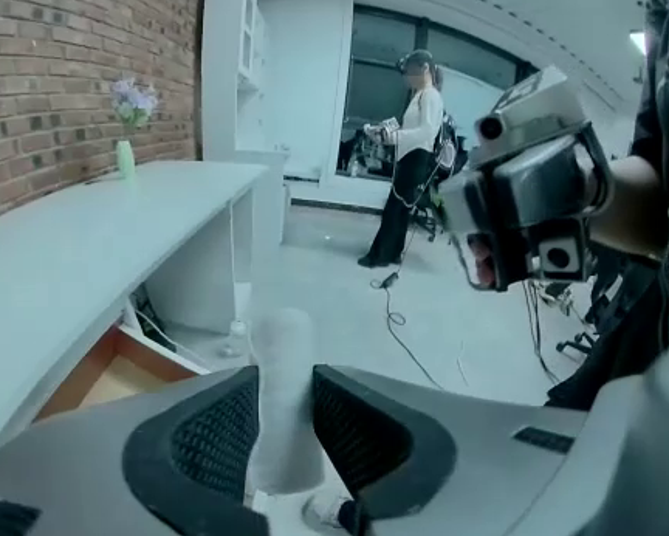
[INFO] which nearer the person seen at x=417, y=157 or the spot at x=282, y=239: the person seen at x=417, y=157
[INFO] which nearer the spot at x=143, y=199 or the spot at x=195, y=335: the spot at x=143, y=199
[INFO] which nearer the spot at x=260, y=195 or the spot at x=304, y=197: the spot at x=260, y=195
[INFO] which nearer the spot at x=200, y=298 or the spot at x=195, y=183: the spot at x=195, y=183
